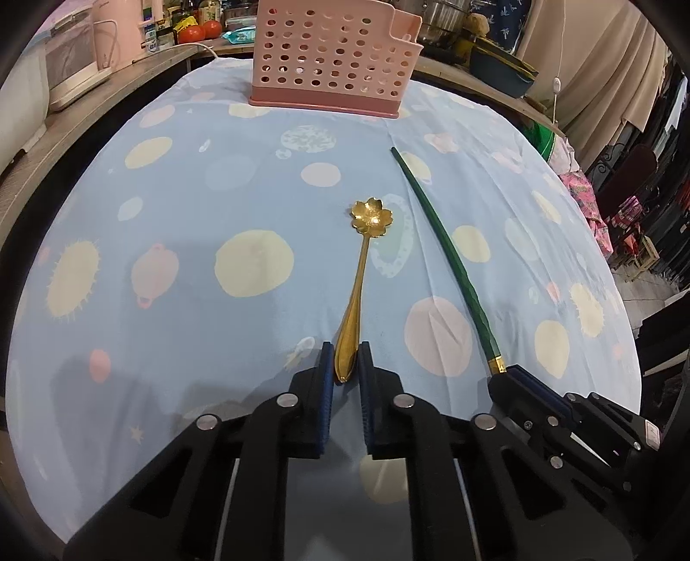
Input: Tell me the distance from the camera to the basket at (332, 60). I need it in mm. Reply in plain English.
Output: It's roughly 210 mm from the lens.
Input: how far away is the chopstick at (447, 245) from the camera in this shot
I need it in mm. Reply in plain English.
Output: Looks like 180 mm.
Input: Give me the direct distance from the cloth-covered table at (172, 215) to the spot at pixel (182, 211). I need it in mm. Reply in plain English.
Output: That's roughly 8 mm.
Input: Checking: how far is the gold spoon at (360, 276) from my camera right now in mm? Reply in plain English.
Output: Close to 157 mm.
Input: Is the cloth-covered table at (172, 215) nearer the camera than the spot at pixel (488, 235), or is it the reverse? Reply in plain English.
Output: The cloth-covered table at (172, 215), it seems.
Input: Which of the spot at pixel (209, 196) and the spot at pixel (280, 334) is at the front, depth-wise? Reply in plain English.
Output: The spot at pixel (280, 334) is closer to the camera.
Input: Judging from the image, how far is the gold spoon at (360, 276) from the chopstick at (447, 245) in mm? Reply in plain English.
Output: Just about 72 mm.
